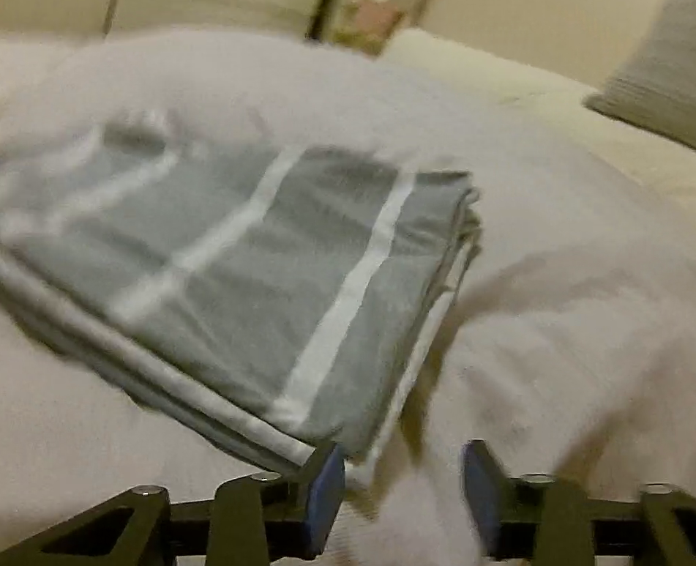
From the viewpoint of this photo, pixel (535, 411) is 24.0 centimeters away.
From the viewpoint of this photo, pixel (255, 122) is 50.8 centimeters away.
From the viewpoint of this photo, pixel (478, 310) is 29.4 centimeters away.
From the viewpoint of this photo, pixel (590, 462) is 23.6 centimeters away.
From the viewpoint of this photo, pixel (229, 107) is 51.6 centimeters away.
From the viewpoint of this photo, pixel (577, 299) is 31.4 centimeters away.
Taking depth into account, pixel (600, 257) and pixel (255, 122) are 33.5 centimeters apart.
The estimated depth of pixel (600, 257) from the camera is 35.0 centimeters.
